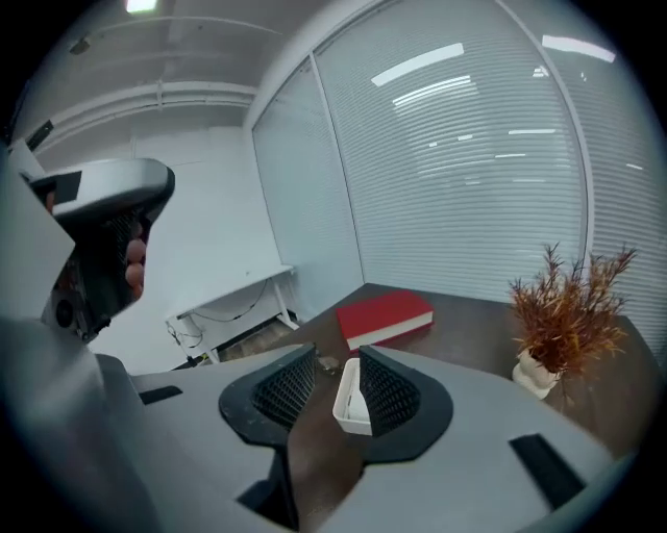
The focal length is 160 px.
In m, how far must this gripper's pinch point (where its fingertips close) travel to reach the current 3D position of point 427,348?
0.362

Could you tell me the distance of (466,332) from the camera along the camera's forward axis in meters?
0.333

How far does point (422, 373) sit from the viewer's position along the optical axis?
0.062 metres

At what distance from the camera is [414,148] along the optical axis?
1.695 ft

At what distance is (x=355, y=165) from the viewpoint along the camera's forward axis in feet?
2.384

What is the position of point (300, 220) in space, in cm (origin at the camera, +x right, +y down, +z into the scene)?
(-26.8, -36.0, 117.8)

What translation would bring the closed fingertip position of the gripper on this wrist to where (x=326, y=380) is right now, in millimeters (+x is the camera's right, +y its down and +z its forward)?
(-12, 206, 205)

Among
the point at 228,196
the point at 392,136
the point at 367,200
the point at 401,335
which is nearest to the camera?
the point at 401,335

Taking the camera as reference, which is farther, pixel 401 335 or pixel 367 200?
pixel 367 200

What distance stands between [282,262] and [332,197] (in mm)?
979

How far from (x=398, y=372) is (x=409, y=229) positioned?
0.710 m

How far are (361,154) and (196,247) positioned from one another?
153.8 cm

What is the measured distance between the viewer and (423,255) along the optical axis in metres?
0.660

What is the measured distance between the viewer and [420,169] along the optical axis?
0.537 metres

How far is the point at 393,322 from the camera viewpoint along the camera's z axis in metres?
0.398

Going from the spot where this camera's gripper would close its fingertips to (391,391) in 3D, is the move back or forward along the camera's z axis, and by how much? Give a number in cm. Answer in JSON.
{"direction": "back", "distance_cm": 3.7}

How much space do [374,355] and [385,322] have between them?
348mm

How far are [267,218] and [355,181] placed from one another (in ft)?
3.690

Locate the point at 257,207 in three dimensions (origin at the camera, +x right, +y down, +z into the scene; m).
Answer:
(-0.794, -0.606, 1.469)

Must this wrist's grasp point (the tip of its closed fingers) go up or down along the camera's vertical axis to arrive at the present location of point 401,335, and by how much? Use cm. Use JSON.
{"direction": "down", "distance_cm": 14.1}

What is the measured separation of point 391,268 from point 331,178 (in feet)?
2.019

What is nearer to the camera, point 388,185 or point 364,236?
point 388,185

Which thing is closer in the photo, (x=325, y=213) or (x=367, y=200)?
(x=367, y=200)

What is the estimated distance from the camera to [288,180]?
111.9 cm

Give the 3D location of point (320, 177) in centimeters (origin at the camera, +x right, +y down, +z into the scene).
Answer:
(-9.3, -55.9, 90.8)

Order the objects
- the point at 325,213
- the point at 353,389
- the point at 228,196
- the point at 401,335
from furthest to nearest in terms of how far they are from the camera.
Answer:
the point at 228,196
the point at 325,213
the point at 401,335
the point at 353,389

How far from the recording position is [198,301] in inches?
39.30
